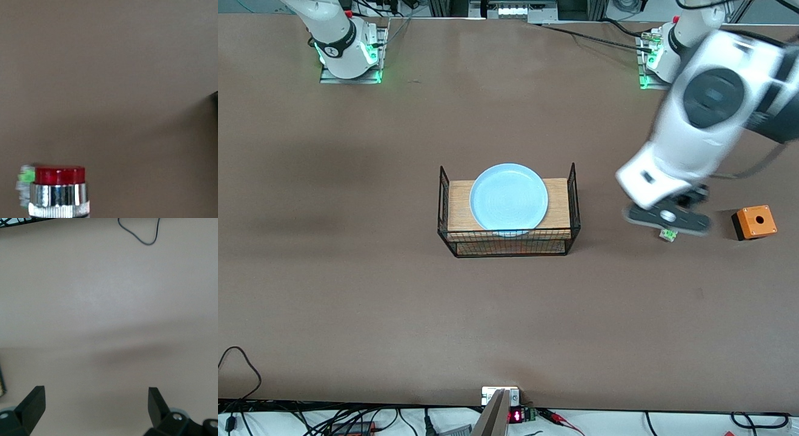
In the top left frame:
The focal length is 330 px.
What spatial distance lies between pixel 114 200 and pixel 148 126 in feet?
0.404

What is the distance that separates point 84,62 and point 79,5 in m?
0.078

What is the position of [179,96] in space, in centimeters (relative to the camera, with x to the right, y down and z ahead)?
(9.7, -1.7, 46.4)

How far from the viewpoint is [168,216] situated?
1.598 feet

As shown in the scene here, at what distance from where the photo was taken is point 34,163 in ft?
1.601

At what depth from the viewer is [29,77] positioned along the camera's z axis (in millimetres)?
473

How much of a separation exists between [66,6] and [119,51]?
0.317 feet

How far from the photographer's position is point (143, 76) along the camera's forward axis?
0.464m

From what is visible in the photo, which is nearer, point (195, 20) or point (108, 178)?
point (195, 20)

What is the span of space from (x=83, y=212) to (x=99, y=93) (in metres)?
0.330

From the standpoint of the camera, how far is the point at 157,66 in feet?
1.513

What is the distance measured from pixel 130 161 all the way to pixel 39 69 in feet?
0.620

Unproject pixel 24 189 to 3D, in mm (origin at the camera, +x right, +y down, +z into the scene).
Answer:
(-126, 119, 467)

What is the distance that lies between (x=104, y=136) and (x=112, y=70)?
95mm

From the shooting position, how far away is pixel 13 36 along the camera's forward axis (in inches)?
18.38

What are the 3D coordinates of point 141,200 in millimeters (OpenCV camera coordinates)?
(49, 136, 486)

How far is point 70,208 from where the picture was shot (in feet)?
0.468

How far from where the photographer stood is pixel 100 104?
1.549ft

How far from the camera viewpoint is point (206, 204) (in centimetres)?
48.1

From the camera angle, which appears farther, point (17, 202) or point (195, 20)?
point (17, 202)
